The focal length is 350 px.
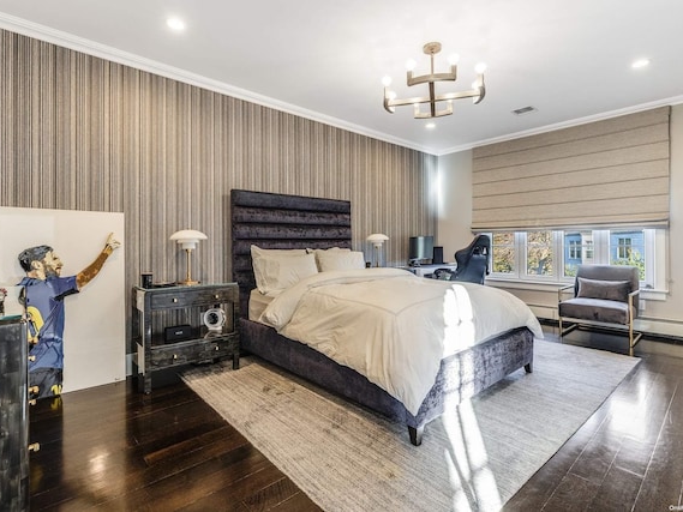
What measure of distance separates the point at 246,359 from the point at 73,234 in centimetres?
197

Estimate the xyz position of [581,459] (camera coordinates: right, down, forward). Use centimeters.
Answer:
(134, 114, 200)

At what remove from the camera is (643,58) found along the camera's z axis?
11.1 ft

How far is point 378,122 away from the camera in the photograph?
5.03 m

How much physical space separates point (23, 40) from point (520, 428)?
15.3ft

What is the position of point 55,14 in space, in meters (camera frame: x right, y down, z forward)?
(-2.18, -1.84, 2.56)

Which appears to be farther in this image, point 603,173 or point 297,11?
point 603,173

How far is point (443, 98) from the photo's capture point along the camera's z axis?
2859mm

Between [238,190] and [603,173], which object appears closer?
[238,190]

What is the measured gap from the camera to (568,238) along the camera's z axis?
5.41 meters

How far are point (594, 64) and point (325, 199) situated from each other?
315 centimetres

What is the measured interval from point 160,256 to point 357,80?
2.73m

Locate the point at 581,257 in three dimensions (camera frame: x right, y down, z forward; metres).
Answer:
(3.54, 0.02, 5.29)

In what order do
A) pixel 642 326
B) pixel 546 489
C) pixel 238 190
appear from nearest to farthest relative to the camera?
pixel 546 489 → pixel 238 190 → pixel 642 326

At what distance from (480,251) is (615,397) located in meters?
2.46

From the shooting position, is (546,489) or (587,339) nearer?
(546,489)

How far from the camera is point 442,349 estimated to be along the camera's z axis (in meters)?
2.25

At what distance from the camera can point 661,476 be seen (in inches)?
73.3

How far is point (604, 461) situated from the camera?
6.51 ft

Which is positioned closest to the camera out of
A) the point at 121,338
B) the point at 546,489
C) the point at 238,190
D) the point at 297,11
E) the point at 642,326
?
the point at 546,489

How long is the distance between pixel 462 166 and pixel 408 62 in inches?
161

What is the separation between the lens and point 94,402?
2613 mm

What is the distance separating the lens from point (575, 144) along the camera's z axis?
5081mm
